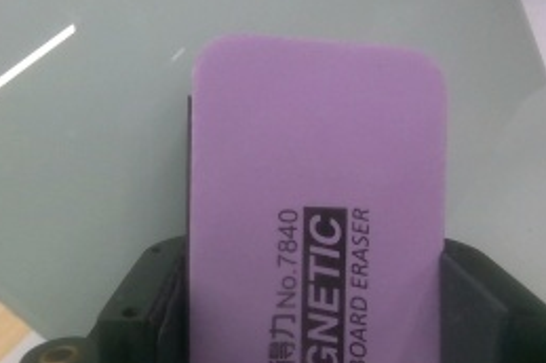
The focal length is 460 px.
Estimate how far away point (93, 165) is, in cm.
9.9
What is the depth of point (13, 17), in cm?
9.0
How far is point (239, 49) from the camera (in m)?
0.083
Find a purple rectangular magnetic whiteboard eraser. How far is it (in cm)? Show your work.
Location: (321, 112)
Opposite edges: (188, 265), (436, 270)
Size in pixels = sqrt((436 - 188)**2 + (270 - 265)**2) = 248 px
Actual size ~ 4.8 cm
Distance = focal length * actual size / size in pixels = 460 * 4.8 / 248 = 8.9 cm
